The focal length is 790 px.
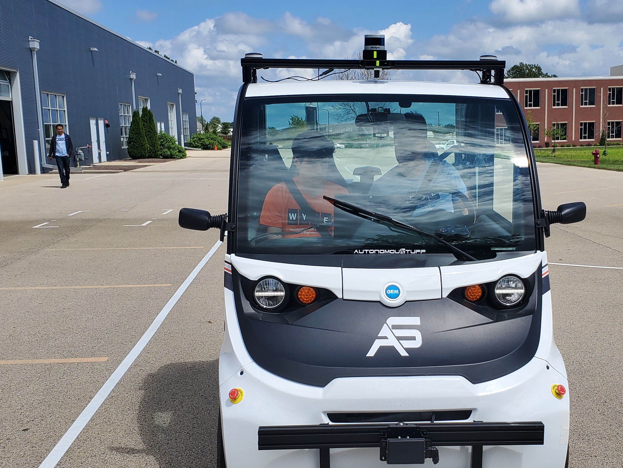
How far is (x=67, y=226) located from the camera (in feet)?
55.9

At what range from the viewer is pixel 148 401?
596cm

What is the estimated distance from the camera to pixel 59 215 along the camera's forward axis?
19074 millimetres

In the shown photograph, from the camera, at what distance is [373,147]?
432 cm

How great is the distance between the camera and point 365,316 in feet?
12.3

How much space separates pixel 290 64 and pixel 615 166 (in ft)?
122

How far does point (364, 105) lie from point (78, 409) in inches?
124

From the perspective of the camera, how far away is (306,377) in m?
3.63

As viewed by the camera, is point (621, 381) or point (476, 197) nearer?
point (476, 197)

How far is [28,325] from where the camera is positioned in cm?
847

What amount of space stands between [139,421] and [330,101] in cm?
265

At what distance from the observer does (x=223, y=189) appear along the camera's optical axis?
26012 mm

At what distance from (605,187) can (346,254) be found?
972 inches

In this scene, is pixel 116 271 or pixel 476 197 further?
pixel 116 271

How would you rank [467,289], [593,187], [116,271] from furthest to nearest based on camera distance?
1. [593,187]
2. [116,271]
3. [467,289]

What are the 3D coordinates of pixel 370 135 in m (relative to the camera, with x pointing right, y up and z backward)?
(0.32, 0.54, -4.36)

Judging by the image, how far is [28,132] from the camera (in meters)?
35.4

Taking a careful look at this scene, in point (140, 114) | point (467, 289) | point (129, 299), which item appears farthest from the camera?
point (140, 114)

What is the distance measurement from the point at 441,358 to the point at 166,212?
54.0 feet

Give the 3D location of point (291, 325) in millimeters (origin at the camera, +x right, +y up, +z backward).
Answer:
(-94, -435, -3770)

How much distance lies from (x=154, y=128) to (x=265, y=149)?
4783 cm

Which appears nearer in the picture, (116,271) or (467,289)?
(467,289)

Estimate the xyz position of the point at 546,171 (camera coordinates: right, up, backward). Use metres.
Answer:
(11.00, 2.92, -36.64)
